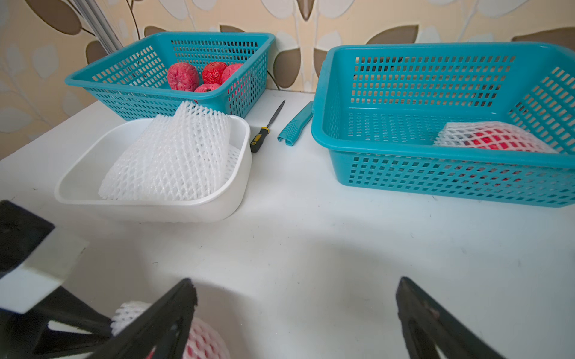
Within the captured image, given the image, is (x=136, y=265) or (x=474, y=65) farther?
(x=474, y=65)

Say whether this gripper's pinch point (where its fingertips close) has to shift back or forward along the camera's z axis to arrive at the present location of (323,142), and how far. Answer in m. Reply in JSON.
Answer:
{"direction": "forward", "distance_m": 0.119}

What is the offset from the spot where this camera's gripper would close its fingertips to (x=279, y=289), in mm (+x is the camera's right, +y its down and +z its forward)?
(-14, 66, 128)

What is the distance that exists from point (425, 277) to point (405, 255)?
2.7cm

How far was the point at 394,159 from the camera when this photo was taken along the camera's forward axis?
0.737 ft

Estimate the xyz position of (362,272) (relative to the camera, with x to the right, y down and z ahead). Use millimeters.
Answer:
(79, 101, 227)

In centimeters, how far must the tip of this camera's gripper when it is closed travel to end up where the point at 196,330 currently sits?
15.0

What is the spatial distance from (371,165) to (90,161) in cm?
40.5

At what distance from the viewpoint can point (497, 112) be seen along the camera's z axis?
1.191 feet

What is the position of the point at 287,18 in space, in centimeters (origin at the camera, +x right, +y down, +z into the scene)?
(-0.9, -30.8, 42.2)

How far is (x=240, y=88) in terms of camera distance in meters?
0.375

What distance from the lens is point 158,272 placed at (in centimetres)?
24.6

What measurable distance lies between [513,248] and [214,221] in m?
0.364

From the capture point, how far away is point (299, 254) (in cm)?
24.5

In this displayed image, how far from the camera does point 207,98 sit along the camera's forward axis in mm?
302

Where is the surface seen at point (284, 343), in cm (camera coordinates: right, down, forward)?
(-0.8, 15.0, 19.3)

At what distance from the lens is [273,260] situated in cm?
24.3

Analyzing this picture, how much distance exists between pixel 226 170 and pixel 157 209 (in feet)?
0.312

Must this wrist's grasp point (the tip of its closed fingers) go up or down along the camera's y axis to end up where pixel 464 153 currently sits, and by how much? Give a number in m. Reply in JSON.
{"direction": "up", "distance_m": 0.070}

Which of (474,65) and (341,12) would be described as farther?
(341,12)

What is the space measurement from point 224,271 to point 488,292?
0.284 meters

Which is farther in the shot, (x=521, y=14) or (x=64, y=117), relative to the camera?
(x=64, y=117)

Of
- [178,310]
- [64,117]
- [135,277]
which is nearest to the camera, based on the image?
[178,310]

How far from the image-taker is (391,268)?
0.227 meters

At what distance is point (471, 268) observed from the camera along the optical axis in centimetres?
21.9

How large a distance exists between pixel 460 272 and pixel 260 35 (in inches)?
20.41

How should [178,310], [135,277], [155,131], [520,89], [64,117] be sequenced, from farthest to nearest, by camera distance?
[64,117], [520,89], [155,131], [135,277], [178,310]
